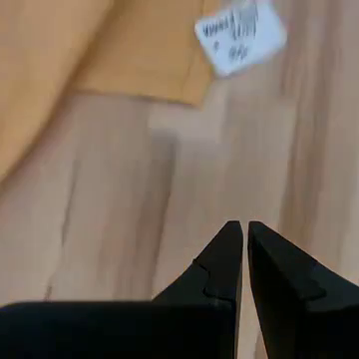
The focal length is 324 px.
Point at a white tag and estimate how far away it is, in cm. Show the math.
Pixel: (242, 35)
Edge pixels: (206, 53), (280, 16)
Size in pixels = sqrt((280 - 206)^2 + (53 - 16)^2) = 83 px
Real size: about 5.0 cm
Depth = focal length * real size / size in pixels = 324 * 5.0 / 83 = 19.5 cm
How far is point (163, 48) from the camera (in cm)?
18.9
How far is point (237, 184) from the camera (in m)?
0.196
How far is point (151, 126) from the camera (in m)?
0.191
